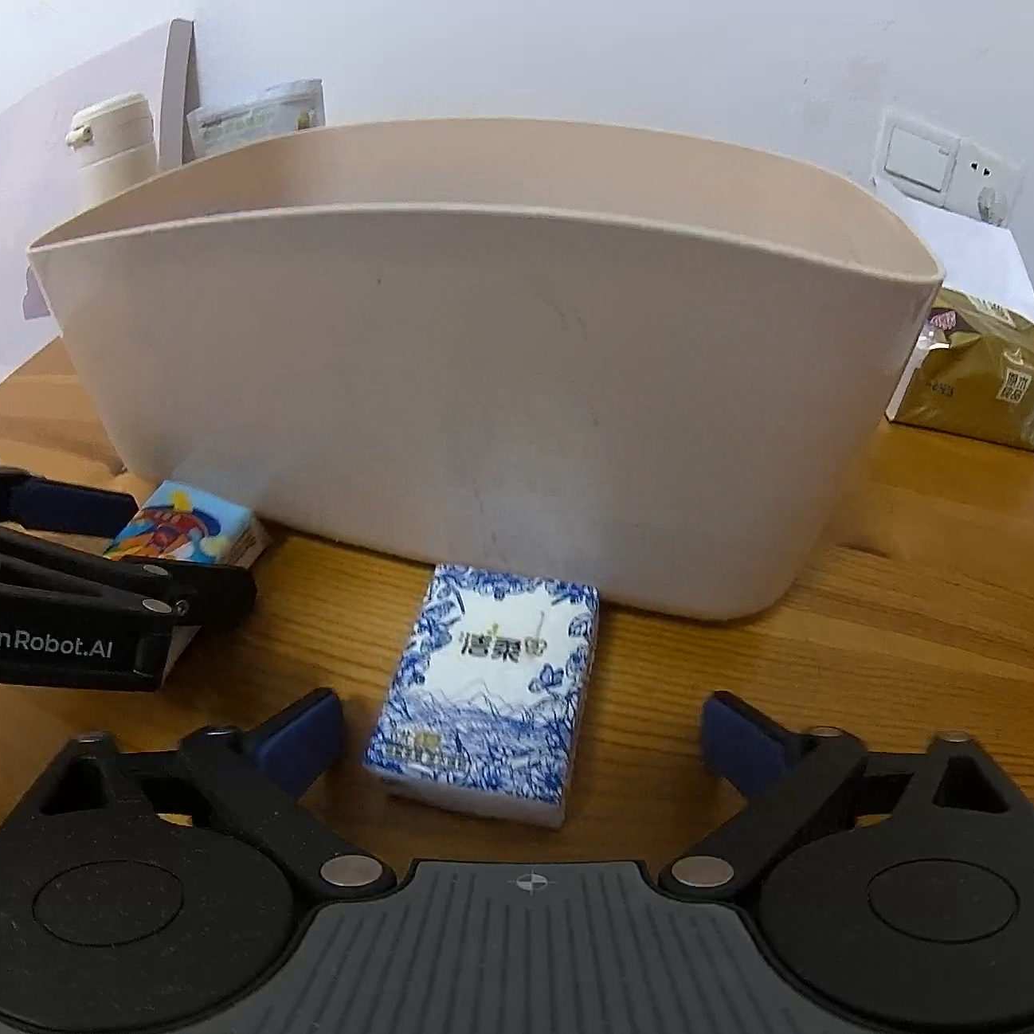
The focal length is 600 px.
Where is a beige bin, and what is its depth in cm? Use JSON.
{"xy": [613, 358], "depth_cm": 10.8}
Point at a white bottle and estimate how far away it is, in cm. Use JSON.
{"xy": [113, 135], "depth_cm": 24.7}
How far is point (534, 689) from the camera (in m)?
0.139
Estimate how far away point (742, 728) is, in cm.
11.2
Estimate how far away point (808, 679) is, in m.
0.166
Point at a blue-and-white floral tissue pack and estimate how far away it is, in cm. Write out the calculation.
Pixel: (485, 703)
Endpoints: (395, 676), (583, 709)
Size in pixels = √((583 − 395)² + (709 − 676)²) = 191 px
Real size ≈ 4.6 cm
Distance from the camera = focal length × real size ÷ size in pixels = 600 × 4.6 ÷ 191 = 14.5 cm
